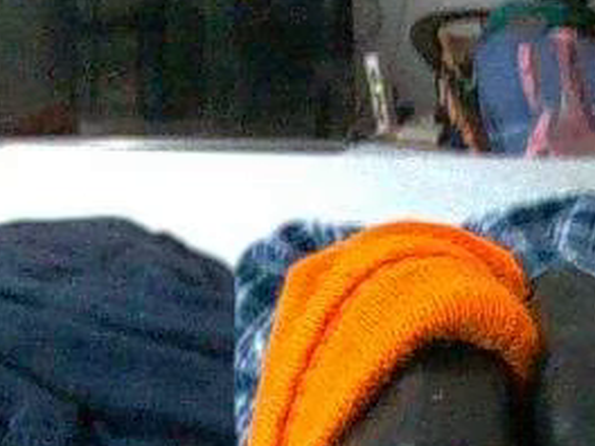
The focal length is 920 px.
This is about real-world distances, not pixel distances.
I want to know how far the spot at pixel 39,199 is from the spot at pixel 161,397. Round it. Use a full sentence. A straight line from the spot at pixel 39,199 to the spot at pixel 161,397 would be 0.47 meters long.
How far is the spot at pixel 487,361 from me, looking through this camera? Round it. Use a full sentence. The depth at the spot at pixel 487,361 is 0.07 meters.
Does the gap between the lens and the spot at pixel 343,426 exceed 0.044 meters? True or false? True
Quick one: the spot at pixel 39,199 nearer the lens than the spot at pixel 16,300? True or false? False
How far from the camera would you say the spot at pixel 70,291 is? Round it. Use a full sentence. The distance between the camera and the spot at pixel 70,291 comes out to 0.44 meters.
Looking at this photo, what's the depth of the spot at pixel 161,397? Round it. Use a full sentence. In this image, the depth of the spot at pixel 161,397 is roughly 0.39 meters.
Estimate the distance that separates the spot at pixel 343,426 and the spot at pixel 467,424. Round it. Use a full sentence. From the spot at pixel 343,426 to the spot at pixel 467,424 it is 0.01 meters.
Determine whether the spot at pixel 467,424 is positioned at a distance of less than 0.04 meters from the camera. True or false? False
